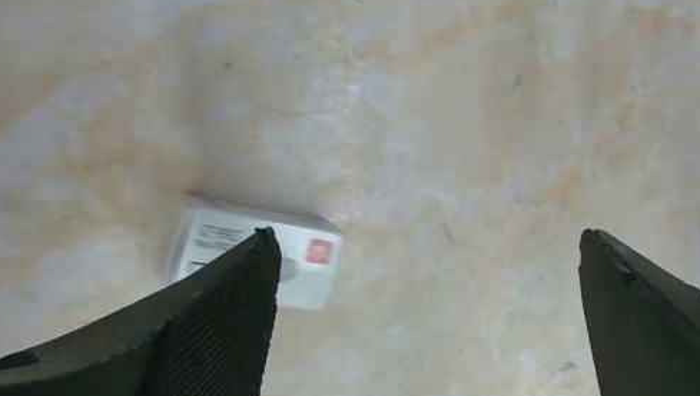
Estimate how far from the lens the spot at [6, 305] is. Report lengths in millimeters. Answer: Around 202 millimeters.
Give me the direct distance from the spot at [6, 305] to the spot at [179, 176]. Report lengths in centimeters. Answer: Roughly 6.2 centimeters.
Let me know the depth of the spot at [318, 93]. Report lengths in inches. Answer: Roughly 8.8 inches.
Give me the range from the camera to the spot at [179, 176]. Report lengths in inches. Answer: I'd say 8.4 inches.
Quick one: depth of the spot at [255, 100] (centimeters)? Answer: Depth: 21.6 centimeters.
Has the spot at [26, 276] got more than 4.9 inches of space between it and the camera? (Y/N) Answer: Y
